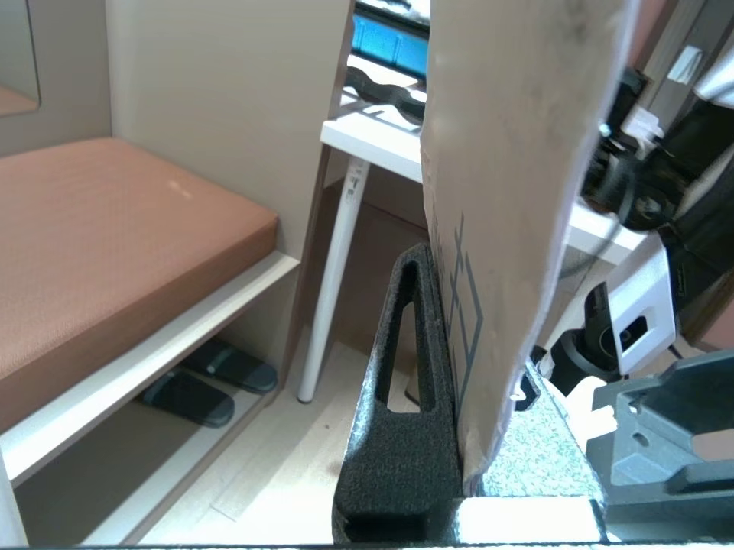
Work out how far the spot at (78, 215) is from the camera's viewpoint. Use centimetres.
81.6 centimetres, roughly.
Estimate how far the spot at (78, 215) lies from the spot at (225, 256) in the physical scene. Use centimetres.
Looks like 23.3 centimetres.
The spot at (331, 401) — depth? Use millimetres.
The depth is 1294 millimetres.
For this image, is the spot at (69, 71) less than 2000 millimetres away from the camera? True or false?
true
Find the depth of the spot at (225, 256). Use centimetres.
Its depth is about 87.3 centimetres.
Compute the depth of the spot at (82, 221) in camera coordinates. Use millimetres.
Its depth is about 808 millimetres.
